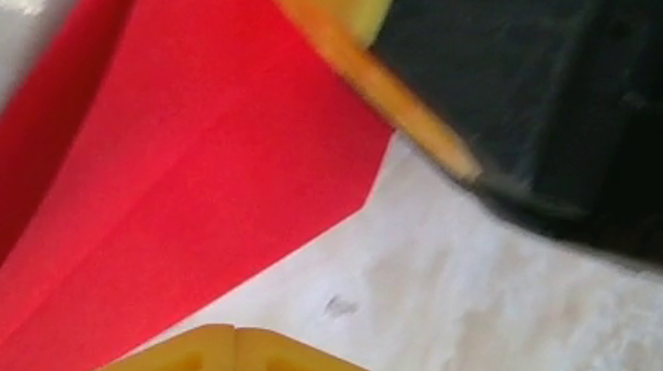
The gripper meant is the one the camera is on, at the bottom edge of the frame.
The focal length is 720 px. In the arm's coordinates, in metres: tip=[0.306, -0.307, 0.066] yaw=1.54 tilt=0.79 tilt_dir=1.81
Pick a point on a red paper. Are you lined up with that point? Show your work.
Red paper: pixel (179, 151)
Going straight down, the gripper lands at: (42, 239)
Error right in the picture ~ 0.031 m
Error up in the picture ~ 0.010 m
Picture right, in the arm's axes = (cos(yaw), sin(yaw)) = (cos(1.54), sin(1.54)) = (0.031, 1.000)
Picture up, in the arm's axes = (-sin(yaw), cos(yaw)) = (-1.000, 0.031)
Move = error right * picture right + error up * picture up = 0.031 * (0.031, 1.000) + 0.010 * (-1.000, 0.031) = (-0.009, 0.031) m
Goal = tip + move = (0.306, -0.307) + (-0.009, 0.031) = (0.297, -0.276) m
Length of the move = sqrt((-0.009)**2 + 0.031**2) = 0.032 m
Lined up (within 0.02 m)? 0.032 >= 0.02, so no
